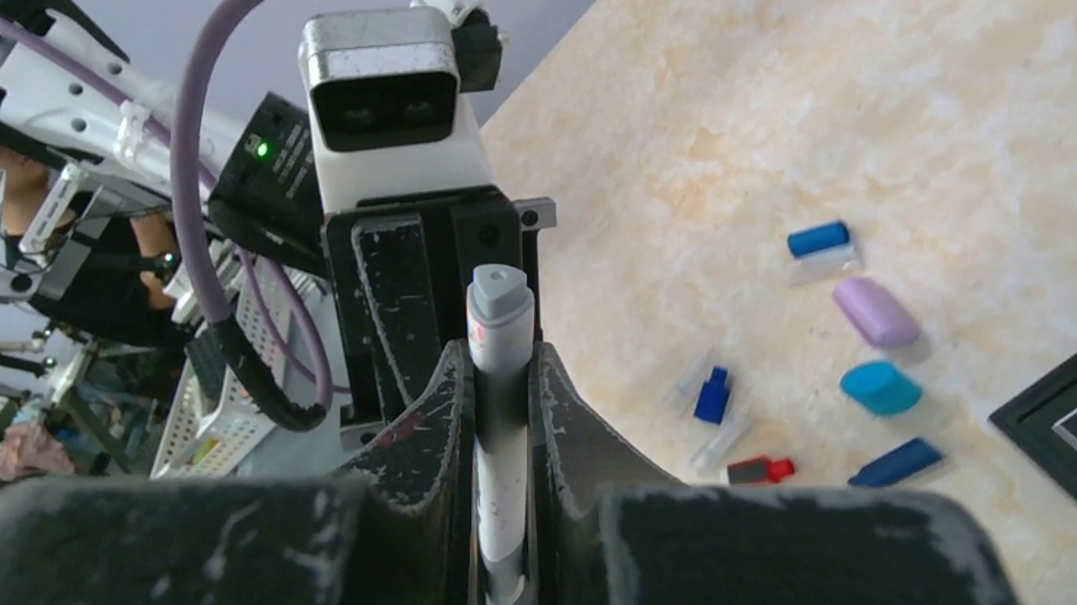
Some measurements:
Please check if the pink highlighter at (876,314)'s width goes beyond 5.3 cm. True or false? False
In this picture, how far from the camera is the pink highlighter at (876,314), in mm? 310 mm
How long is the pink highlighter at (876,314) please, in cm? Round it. 4 cm
